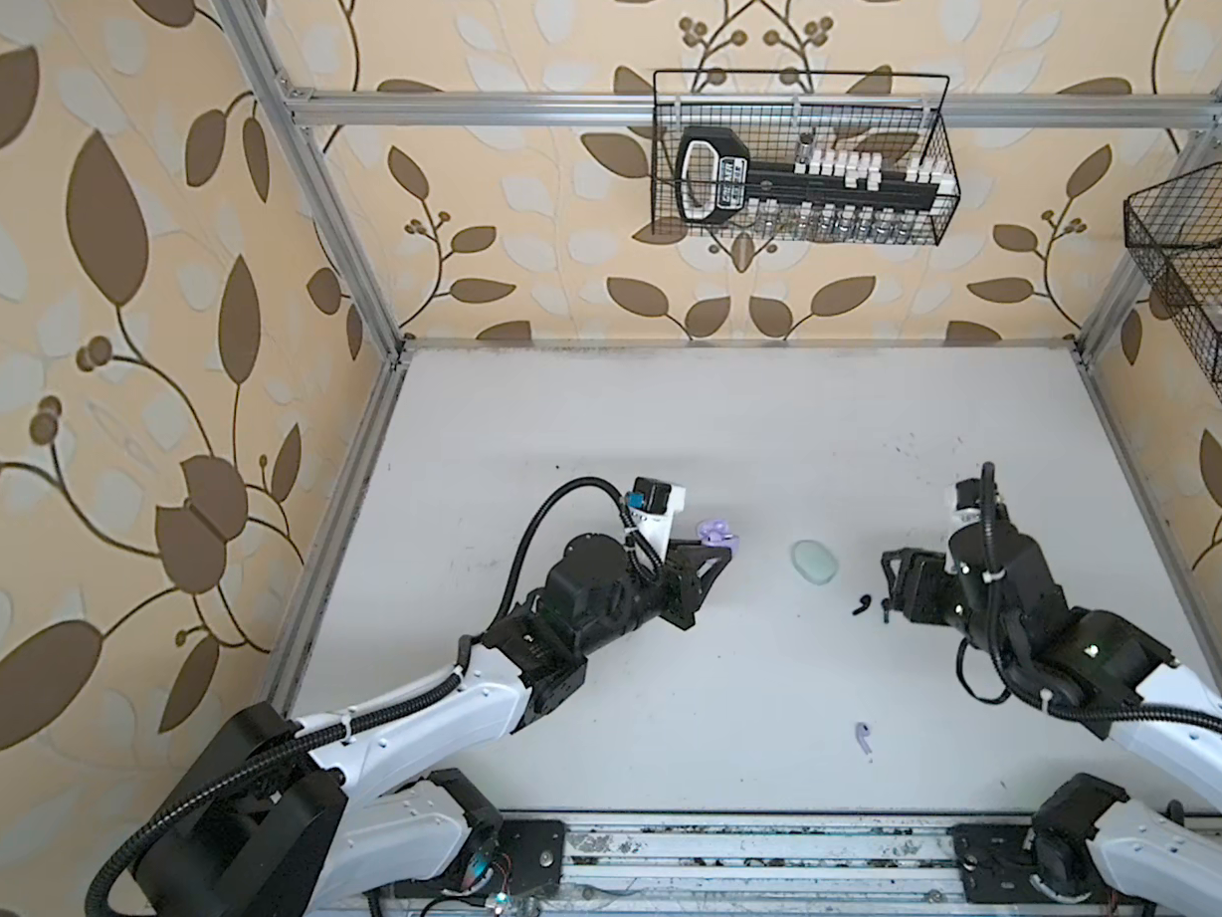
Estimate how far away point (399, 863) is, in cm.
57.5
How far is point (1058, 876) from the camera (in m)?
0.66
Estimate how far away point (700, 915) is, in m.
0.72
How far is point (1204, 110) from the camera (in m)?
0.93
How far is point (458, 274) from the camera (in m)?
1.16
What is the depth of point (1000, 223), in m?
1.08
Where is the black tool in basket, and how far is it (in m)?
(717, 176), 0.847 m
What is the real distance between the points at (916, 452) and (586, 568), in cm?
62.9
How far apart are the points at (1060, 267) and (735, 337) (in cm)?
51.9
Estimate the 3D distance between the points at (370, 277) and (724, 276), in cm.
55.9
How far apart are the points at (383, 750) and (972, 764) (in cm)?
62.7
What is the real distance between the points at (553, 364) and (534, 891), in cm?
74.5
